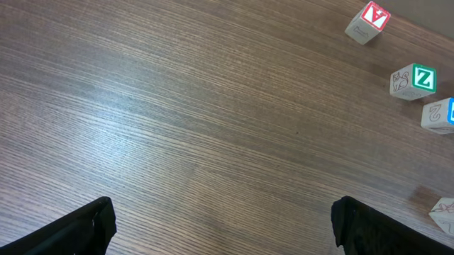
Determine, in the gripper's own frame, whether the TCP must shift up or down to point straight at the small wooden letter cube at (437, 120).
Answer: down
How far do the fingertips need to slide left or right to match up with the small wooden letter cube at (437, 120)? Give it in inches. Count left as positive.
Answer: -9.5
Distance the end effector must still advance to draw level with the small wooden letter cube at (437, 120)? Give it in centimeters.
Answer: 16.9
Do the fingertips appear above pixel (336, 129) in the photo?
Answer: no
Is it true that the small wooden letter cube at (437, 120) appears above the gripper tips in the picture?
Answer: yes
